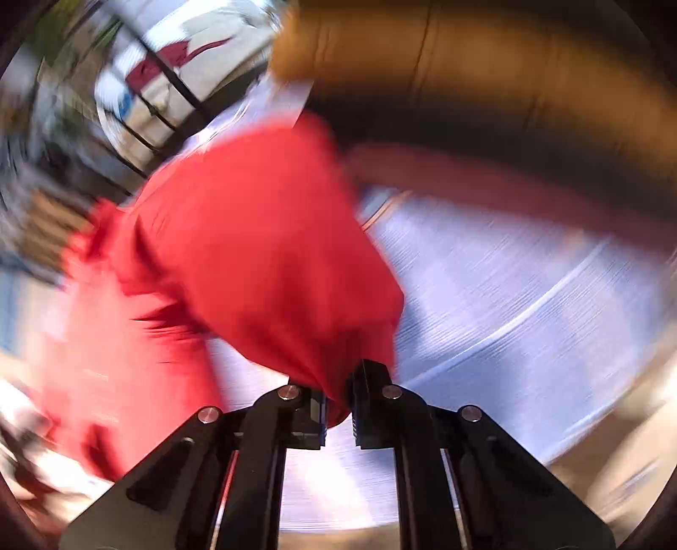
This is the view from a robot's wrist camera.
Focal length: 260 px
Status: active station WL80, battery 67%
> Give me the depth of the point @ x=507, y=305. (Unit: cm) Answer in a sentence.
The point @ x=507, y=305 is at a depth of 16.1 centimetres.
> i need the depth for the point at x=547, y=340
(Unit: cm) Answer in a sentence.
From where the picture was taken, the point at x=547, y=340 is about 15.2 centimetres away.
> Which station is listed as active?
WL80
> How far do you reckon the point at x=538, y=403 is from the point @ x=507, y=305? (Unit: cm) Answer in a sentence.
The real-world distance between the point at x=538, y=403 and the point @ x=507, y=305 is approximately 9.1 centimetres.
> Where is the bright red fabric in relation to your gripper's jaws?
Between the jaw tips
> Tell me how far into the scene the point at x=538, y=403 sits, measured from the camera. (Unit: cm) Answer in a sentence.
Measured from the camera, the point at x=538, y=403 is 14.0 centimetres away.
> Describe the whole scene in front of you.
Your black gripper is holding a bright red piece of fabric, with more red fabric hanging at the left. Behind it is a pale bluish-white surface, and a blurred band of tan, black and dull red crosses the upper right. Dark bars and cluttered items are visible at the upper left, and much of the view is smeared by motion.
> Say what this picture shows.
It shows a black two-jawed gripper pinching bright red fabric in front of a pale bluish surface, with blurry clutter around it.
